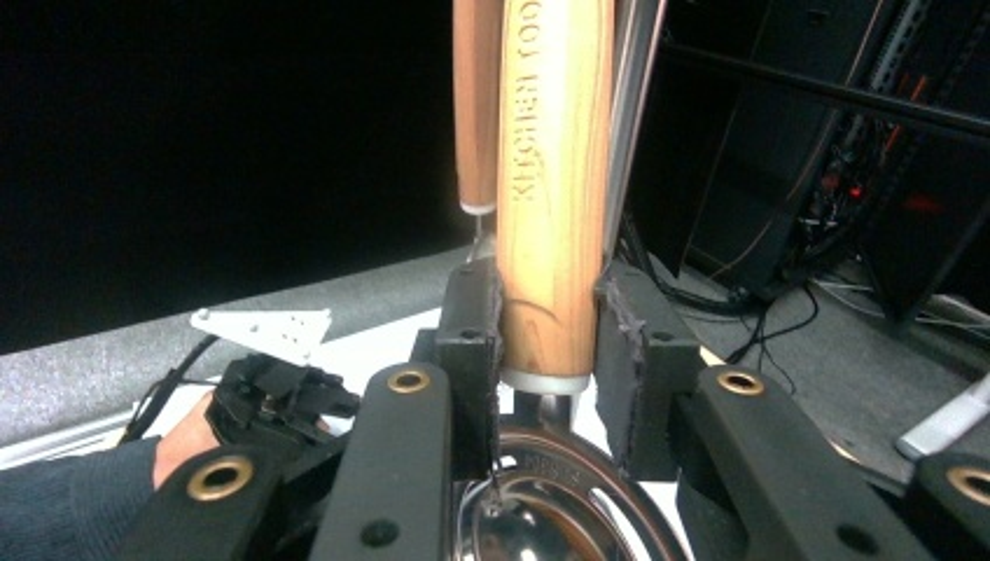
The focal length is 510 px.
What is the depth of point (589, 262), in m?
0.10
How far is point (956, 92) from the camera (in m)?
1.53
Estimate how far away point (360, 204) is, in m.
1.47
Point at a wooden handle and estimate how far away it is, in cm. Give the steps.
Pixel: (559, 31)
Opposite edges: (497, 193), (602, 197)
Size in the image = sqrt((602 - 497)^2 + (197 - 193)^2) = 105 px
True size ≈ 2.0 cm
Distance from the camera = focal length * true size / size in the image = 510 * 2.0 / 105 = 9.7 cm
